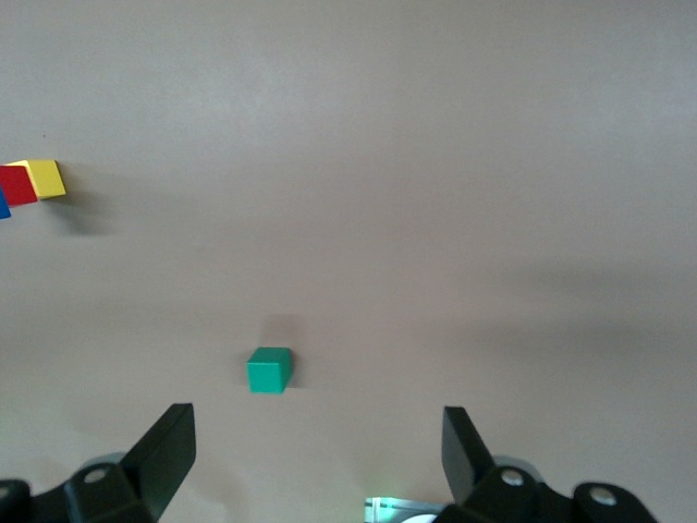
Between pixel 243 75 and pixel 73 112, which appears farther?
pixel 73 112

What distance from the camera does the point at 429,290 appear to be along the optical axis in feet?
1.899

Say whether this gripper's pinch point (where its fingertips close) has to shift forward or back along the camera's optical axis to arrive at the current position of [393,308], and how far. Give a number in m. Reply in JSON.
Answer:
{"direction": "forward", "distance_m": 0.429}

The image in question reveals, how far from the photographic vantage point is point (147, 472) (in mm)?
115

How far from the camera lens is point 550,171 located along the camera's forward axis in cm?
52.1

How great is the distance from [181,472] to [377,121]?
0.474 metres

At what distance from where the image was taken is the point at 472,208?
544 millimetres

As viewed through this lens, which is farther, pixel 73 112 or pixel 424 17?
pixel 73 112

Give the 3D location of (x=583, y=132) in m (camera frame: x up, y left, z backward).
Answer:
(0.158, -0.280, -0.505)

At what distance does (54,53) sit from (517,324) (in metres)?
0.726

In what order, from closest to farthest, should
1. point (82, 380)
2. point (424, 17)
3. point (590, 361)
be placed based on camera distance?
1. point (424, 17)
2. point (590, 361)
3. point (82, 380)

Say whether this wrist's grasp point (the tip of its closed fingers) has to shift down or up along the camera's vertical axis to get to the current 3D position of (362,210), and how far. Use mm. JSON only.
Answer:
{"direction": "up", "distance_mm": 129}

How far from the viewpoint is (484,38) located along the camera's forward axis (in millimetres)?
493

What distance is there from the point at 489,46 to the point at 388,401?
1.624 feet

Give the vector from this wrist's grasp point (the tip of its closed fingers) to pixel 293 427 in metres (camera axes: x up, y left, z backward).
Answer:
(-0.200, 0.080, -0.500)

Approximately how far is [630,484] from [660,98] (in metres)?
0.535

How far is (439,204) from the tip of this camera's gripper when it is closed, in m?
0.427

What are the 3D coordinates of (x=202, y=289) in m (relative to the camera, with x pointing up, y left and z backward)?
(-0.039, 0.221, -0.623)

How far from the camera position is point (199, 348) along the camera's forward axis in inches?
25.55

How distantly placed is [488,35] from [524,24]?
0.041 metres

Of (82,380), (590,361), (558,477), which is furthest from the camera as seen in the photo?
(82,380)

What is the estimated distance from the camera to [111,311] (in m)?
0.652

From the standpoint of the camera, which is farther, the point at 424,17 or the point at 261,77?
the point at 261,77

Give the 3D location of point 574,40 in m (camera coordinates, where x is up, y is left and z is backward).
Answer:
(0.257, -0.258, -0.482)

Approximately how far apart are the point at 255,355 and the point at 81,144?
388 mm

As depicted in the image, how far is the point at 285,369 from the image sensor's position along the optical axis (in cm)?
61.1

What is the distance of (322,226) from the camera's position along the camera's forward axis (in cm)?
57.5
